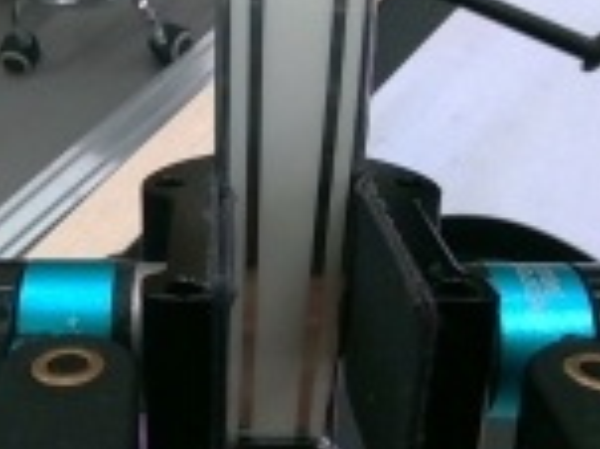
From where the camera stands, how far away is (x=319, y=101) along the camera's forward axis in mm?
94

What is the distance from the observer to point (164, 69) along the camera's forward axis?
1280mm

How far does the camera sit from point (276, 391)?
0.107 meters

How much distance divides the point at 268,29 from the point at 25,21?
1366 mm

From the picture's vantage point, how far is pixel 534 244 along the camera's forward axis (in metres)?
0.349

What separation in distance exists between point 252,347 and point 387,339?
22mm

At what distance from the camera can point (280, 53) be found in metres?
0.092

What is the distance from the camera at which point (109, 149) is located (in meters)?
1.209

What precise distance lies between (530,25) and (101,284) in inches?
5.53

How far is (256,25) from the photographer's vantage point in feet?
0.299

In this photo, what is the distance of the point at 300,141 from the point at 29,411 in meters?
0.044

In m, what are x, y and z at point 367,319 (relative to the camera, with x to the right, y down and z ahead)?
(0.007, 0.010, 0.095)

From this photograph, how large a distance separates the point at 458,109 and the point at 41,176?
2.963ft

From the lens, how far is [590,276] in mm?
89

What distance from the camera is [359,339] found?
99 mm

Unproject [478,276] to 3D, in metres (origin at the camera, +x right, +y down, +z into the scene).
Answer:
(0.017, 0.005, 0.084)

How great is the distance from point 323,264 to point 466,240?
0.267 m

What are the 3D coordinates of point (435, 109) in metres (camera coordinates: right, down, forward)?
(0.062, -0.055, 0.414)
